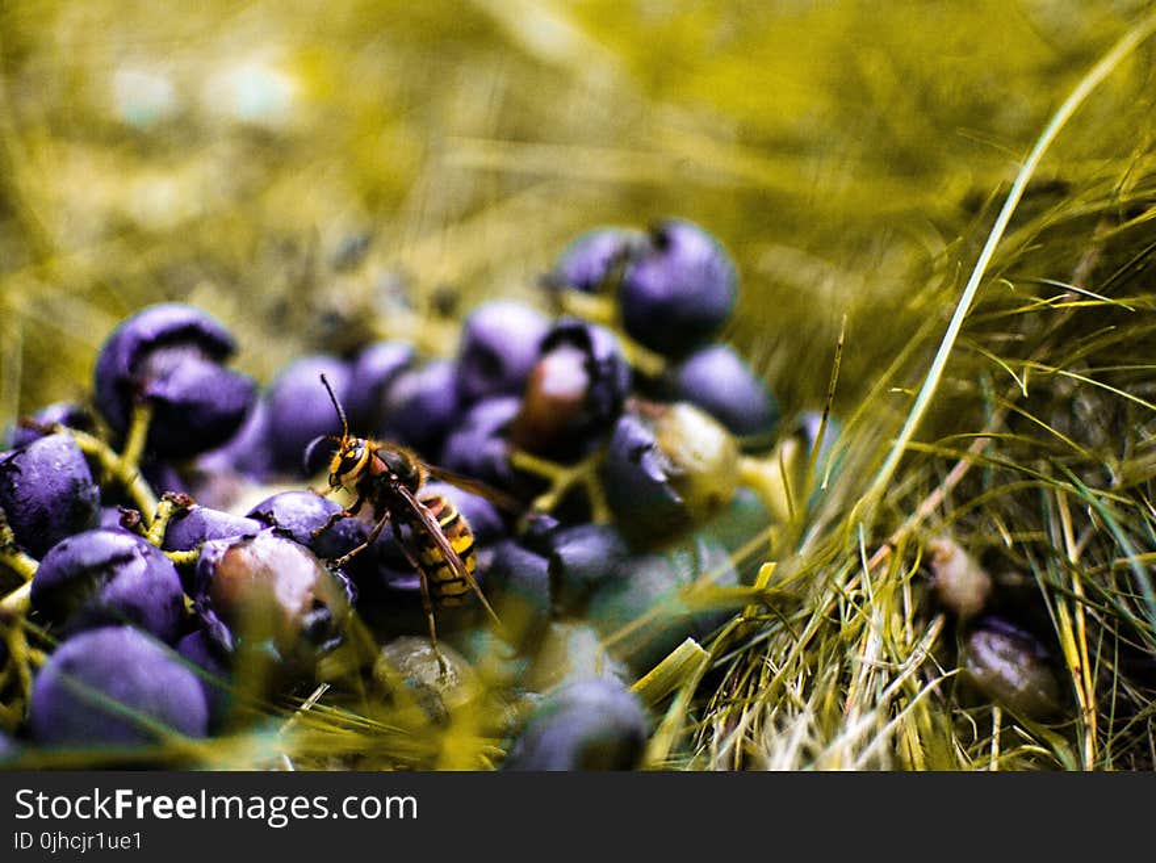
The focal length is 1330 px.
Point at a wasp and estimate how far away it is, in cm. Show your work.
Pixel: (410, 511)
Opposite edges: (321, 377), (499, 627)
Apparent size = √((499 - 321)² + (627 - 377)²) = 307 px
Actual size ≈ 2.6 cm
Distance = focal length × actual size / apparent size = 1330 × 2.6 / 307 = 11.3 cm
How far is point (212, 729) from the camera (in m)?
0.100
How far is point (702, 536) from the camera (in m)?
0.122
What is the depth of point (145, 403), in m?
0.120
